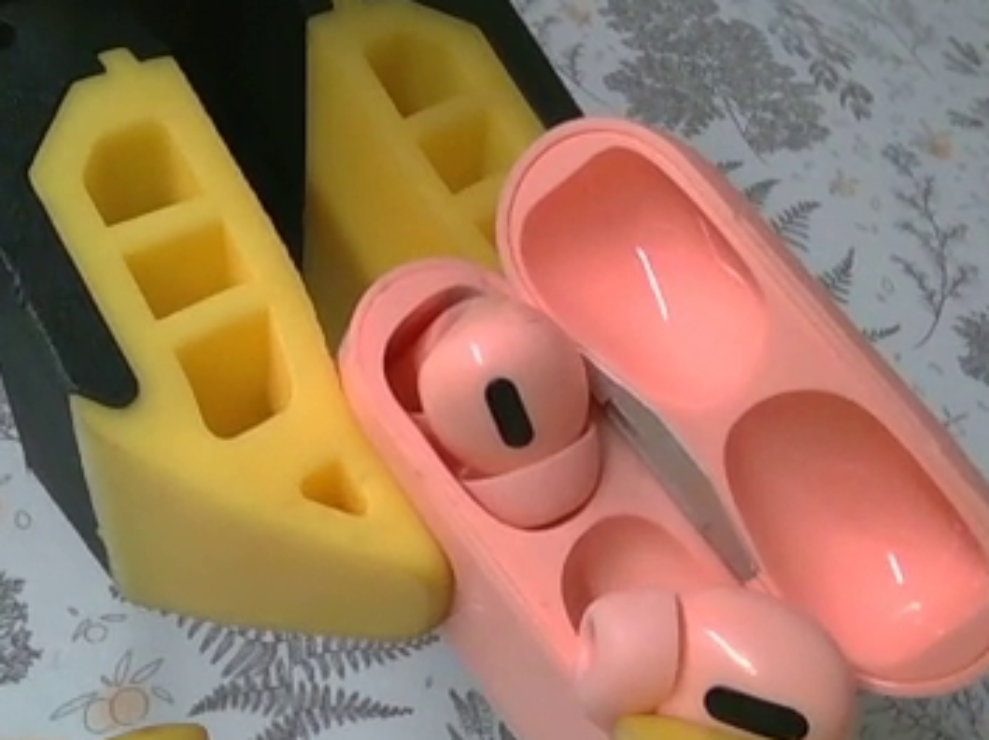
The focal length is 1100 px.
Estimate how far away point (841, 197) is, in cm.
48.1
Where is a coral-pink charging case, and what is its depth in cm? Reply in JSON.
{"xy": [539, 525], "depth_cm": 10.1}
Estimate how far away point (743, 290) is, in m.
0.099
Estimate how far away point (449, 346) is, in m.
0.097
